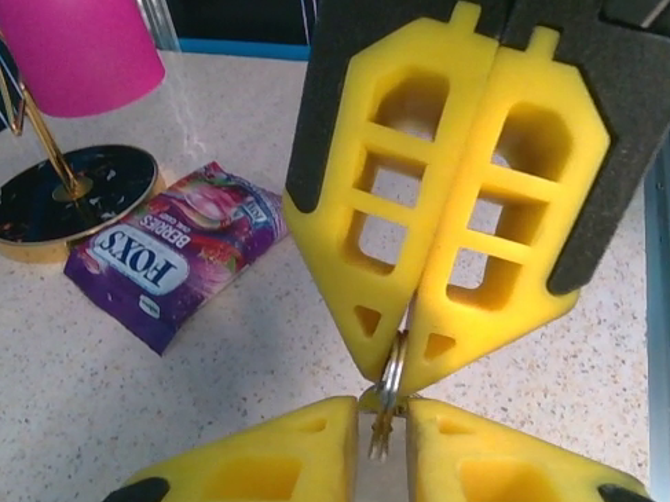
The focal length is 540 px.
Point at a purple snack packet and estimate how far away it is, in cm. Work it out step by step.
Pixel: (183, 253)
Endpoints: (105, 311), (243, 179)
Size in pixels = √((243 - 105)² + (311 - 179)²) = 191 px
True size ≈ 15.2 cm
Distance from the camera = focal length × true size / size in pixels = 540 × 15.2 / 191 = 43.0 cm
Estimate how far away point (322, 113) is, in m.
0.082
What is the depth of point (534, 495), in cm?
7.1
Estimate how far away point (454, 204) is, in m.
0.083
